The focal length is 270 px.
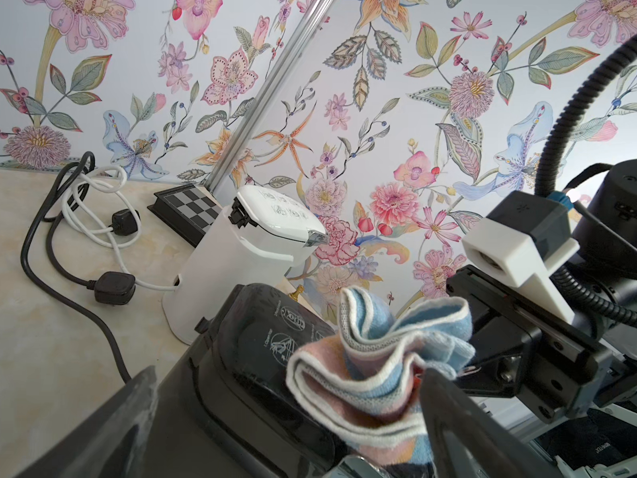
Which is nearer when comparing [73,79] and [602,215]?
[602,215]

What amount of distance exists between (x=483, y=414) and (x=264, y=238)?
0.981 ft

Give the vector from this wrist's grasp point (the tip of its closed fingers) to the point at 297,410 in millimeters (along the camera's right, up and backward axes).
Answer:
(-2, -41, -55)

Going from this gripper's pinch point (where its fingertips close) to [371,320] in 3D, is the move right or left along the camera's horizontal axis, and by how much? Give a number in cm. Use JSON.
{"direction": "right", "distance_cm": 4.0}

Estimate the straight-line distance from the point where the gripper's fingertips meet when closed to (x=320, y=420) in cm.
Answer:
6.2

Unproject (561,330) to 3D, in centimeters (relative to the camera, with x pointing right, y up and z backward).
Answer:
(15.5, -5.5, -19.3)

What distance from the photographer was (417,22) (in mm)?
676

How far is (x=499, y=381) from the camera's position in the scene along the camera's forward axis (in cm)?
20.5

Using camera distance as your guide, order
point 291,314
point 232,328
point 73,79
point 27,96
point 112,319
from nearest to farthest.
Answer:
point 232,328 < point 291,314 < point 112,319 < point 27,96 < point 73,79

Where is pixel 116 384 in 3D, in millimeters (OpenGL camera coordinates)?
(-237, -160, -293)

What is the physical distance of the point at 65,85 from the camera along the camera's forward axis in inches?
15.58

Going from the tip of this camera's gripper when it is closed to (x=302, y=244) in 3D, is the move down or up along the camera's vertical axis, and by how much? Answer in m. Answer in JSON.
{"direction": "up", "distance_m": 0.041}

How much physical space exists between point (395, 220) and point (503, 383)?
0.56m

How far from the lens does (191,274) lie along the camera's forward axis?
383 mm

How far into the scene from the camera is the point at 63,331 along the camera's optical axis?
0.946 ft

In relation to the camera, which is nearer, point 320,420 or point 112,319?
point 320,420

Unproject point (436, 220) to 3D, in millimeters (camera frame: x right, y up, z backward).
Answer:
(292, 44, -712)

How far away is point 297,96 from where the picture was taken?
78.3 cm

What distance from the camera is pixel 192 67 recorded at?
56.0 centimetres

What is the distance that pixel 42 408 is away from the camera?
234mm

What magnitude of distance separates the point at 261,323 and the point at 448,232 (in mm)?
640

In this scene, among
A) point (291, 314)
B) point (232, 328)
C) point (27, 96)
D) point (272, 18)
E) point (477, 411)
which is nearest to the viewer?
point (477, 411)

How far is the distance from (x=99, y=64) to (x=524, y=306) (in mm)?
652

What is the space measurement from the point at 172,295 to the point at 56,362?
0.496 ft

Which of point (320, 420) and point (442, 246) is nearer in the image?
point (320, 420)

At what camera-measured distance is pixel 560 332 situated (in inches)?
7.62

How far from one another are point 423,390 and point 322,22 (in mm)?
890
